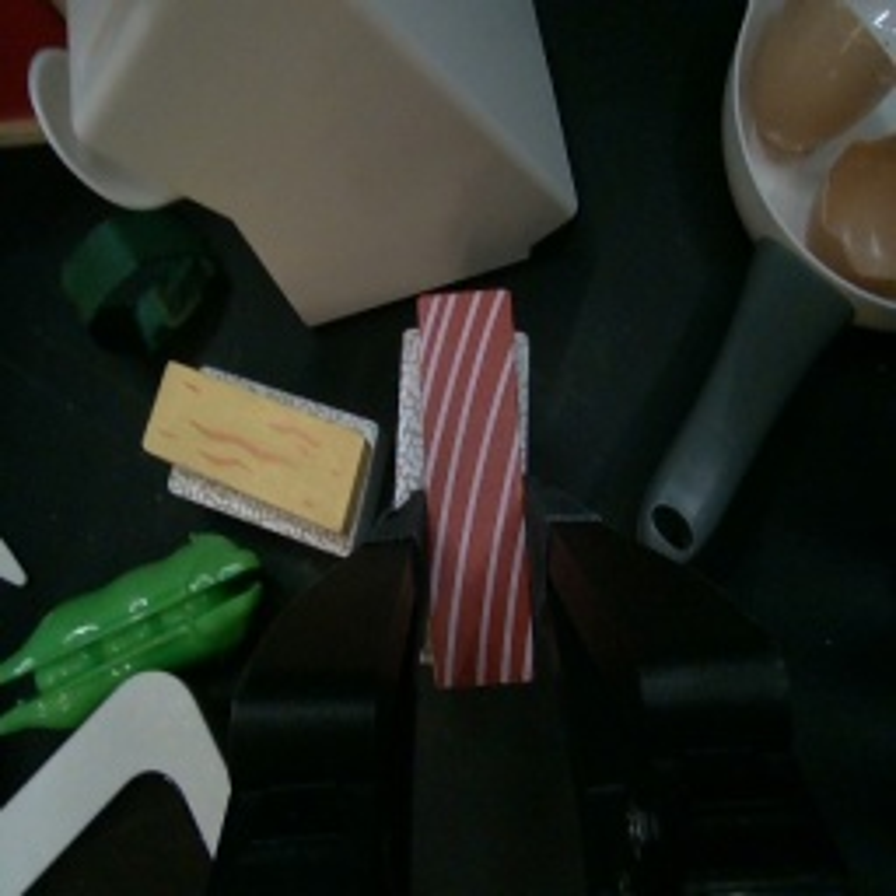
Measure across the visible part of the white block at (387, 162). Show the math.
Real span ≈ 14.2 cm
Edge pixels: (68, 162), (568, 162)
Span in pixels = 568 - 68 = 500 px
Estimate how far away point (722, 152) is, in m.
0.195
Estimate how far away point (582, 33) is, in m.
0.221
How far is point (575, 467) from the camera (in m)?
0.194
